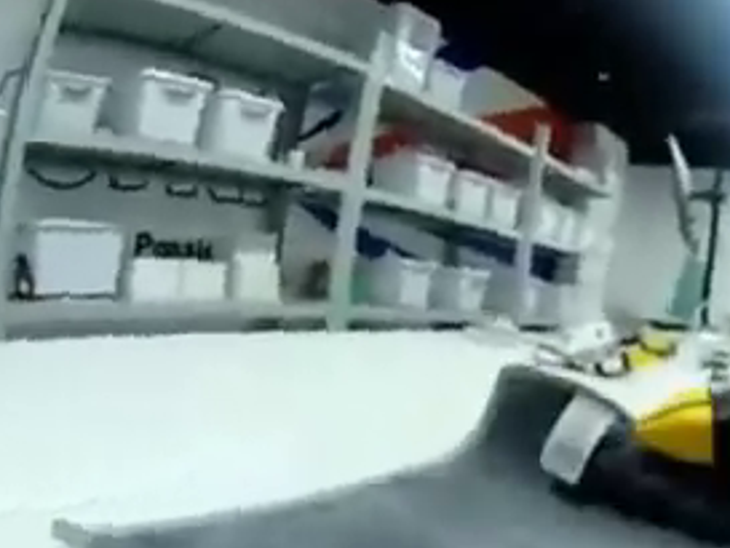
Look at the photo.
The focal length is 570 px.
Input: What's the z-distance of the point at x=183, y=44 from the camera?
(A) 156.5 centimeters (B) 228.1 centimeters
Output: B
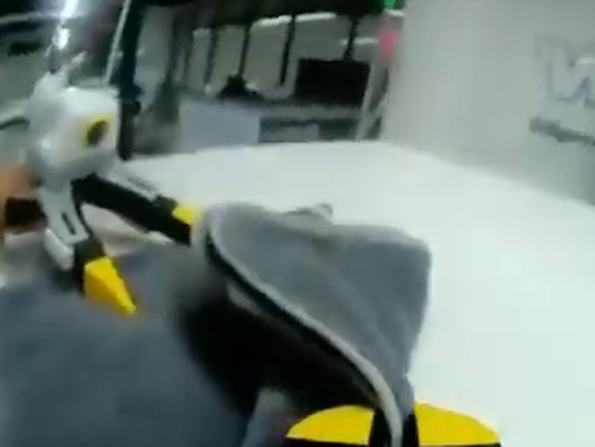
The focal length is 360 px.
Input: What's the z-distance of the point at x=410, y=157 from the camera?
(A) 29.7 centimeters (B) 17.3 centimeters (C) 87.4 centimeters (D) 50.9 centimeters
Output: C
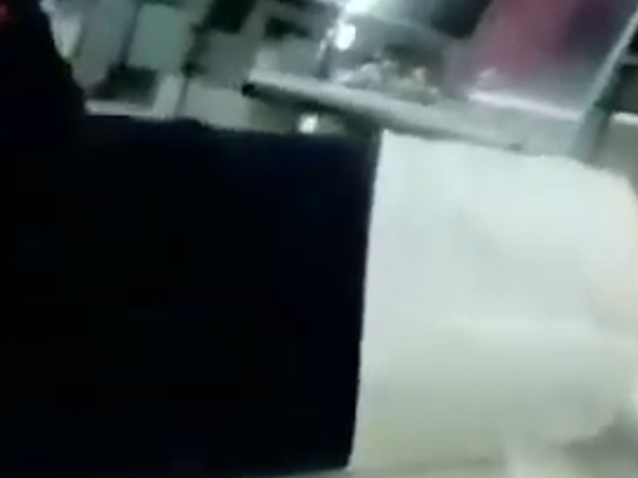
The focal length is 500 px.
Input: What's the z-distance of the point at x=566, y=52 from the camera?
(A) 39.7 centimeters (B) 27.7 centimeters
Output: A
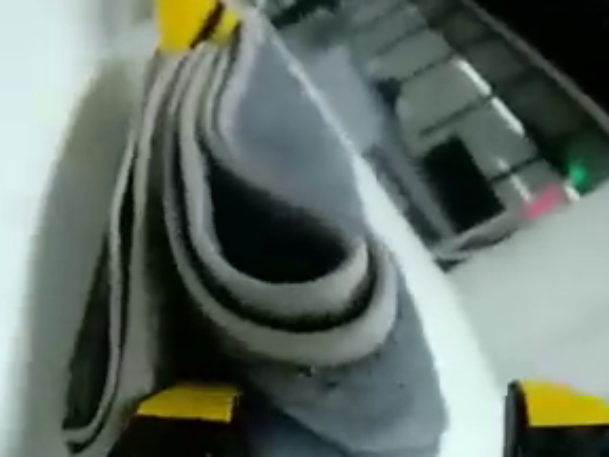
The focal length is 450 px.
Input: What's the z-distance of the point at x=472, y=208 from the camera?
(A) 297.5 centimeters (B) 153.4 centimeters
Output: A
